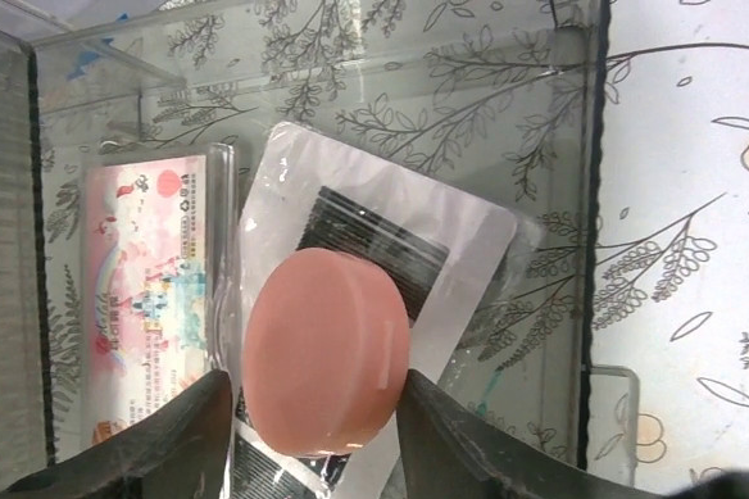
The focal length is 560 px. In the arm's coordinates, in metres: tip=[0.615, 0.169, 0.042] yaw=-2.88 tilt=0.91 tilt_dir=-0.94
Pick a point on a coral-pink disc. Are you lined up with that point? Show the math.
Coral-pink disc: at (325, 345)
Spot straight below the gripper: (312, 382)
Offset right in the picture ≈ 0.009 m
Offset up in the picture ≈ 0.012 m
Picture right, in the arm's axes = (cos(yaw), sin(yaw)) = (cos(-2.88), sin(-2.88)) = (-0.966, -0.259)
Picture up, in the arm's axes = (-sin(yaw), cos(yaw)) = (0.259, -0.966)
Move = offset right × picture right + offset up × picture up = 0.009 × (-0.966, -0.259) + 0.012 × (0.259, -0.966) = (-0.006, -0.014) m
Target = tip + move = (0.615, 0.169) + (-0.006, -0.014) = (0.609, 0.155) m
Distance to move = √((-0.006)² + (-0.014)²) = 0.015 m
Lined up (within 0.02 m)? 0.015 < 0.02, so yes
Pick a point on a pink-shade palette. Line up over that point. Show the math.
Pink-shade palette: at (150, 231)
Spot straight below the gripper: (312, 382)
Offset right in the picture ≈ -0.062 m
Offset up in the picture ≈ 0.044 m
Picture right, in the arm's axes = (cos(yaw), sin(yaw)) = (cos(-2.88), sin(-2.88)) = (-0.966, -0.259)
Picture up, in the arm's axes = (-sin(yaw), cos(yaw)) = (0.259, -0.966)
Move = offset right × picture right + offset up × picture up = -0.062 × (-0.966, -0.259) + 0.044 × (0.259, -0.966) = (0.071, -0.026) m
Target = tip + move = (0.615, 0.169) + (0.071, -0.026) = (0.686, 0.143) m
Distance to move = √(0.071² + (-0.026)²) = 0.076 m
Already lined up (within 0.02 m)? 0.076 ≥ 0.02, so no
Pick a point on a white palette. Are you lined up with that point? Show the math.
White palette: at (467, 244)
Spot straight below the gripper: (312, 382)
Offset right in the picture ≈ 0.035 m
Offset up in the picture ≈ 0.038 m
Picture right, in the arm's axes = (cos(yaw), sin(yaw)) = (cos(-2.88), sin(-2.88)) = (-0.966, -0.259)
Picture up, in the arm's axes = (-sin(yaw), cos(yaw)) = (0.259, -0.966)
Move = offset right × picture right + offset up × picture up = 0.035 × (-0.966, -0.259) + 0.038 × (0.259, -0.966) = (-0.024, -0.046) m
Target = tip + move = (0.615, 0.169) + (-0.024, -0.046) = (0.591, 0.123) m
Distance to move = √((-0.024)² + (-0.046)²) = 0.052 m
Lined up (within 0.02 m)? 0.052 ≥ 0.02, so no
